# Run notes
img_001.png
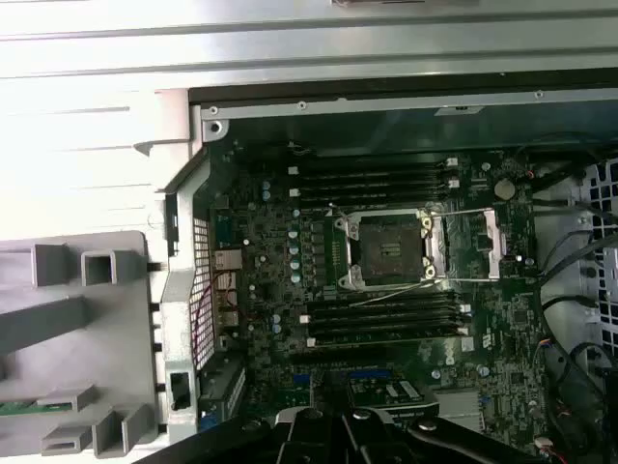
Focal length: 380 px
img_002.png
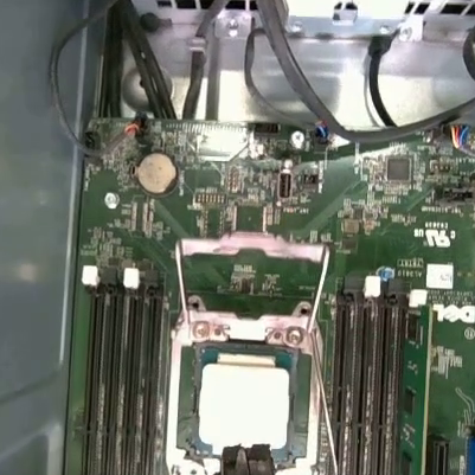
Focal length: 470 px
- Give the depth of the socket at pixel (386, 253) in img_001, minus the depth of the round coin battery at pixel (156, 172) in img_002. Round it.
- 5 inches
